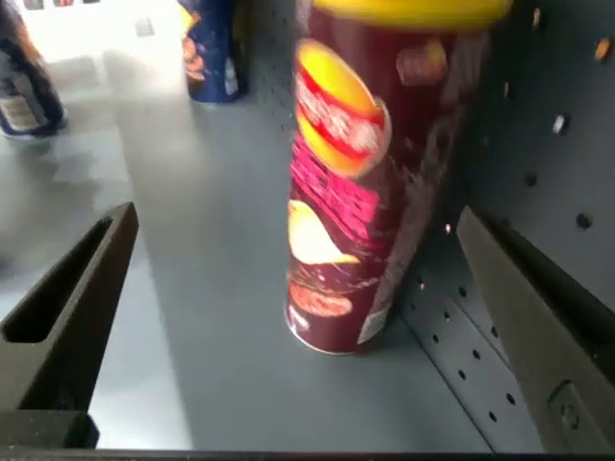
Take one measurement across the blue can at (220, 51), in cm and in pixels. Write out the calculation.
Physical size ≈ 6.1 cm
Edge pixels: (183, 51), (245, 51)
Apparent size = 245 - 183 = 62 px
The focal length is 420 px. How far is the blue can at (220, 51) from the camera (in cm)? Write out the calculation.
Distance from the camera = focal length * physical size / apparent size = 420 * 6.1 / 62 = 41.3 cm
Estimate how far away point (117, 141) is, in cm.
42.4
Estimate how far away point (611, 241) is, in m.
0.15
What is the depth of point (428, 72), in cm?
13.1
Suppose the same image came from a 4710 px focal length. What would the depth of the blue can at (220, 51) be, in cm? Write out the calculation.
Distance from the camera = focal length * physical size / apparent size = 4710 * 6.1 / 62 = 463.4 cm
